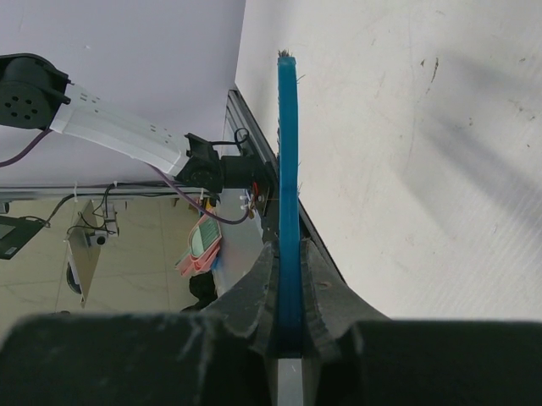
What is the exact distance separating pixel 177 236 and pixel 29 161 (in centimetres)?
267.2

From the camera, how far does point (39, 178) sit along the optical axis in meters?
0.93

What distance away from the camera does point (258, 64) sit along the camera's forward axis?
0.67 meters

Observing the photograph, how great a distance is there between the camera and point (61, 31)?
748 mm

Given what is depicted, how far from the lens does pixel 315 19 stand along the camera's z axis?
1.485 feet

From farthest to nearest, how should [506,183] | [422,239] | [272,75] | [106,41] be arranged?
[106,41] > [272,75] > [422,239] > [506,183]

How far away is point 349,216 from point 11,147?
0.85 m

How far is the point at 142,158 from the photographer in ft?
1.98

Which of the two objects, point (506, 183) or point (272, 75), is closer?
point (506, 183)

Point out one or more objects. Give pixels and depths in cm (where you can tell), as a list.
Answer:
- table (460,169): 24.7 cm
- thin brush handle (288,152)

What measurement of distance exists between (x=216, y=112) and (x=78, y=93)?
0.44 meters

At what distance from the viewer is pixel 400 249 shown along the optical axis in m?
0.31

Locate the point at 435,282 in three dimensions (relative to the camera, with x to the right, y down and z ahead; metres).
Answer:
(0.126, 0.060, 0.270)

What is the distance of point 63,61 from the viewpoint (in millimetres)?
785

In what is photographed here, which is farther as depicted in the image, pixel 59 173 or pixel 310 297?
pixel 59 173

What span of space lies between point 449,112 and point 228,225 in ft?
2.43

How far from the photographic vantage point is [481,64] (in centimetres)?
22.8

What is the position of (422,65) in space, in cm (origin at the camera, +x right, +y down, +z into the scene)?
(11.9, -10.9, 27.9)
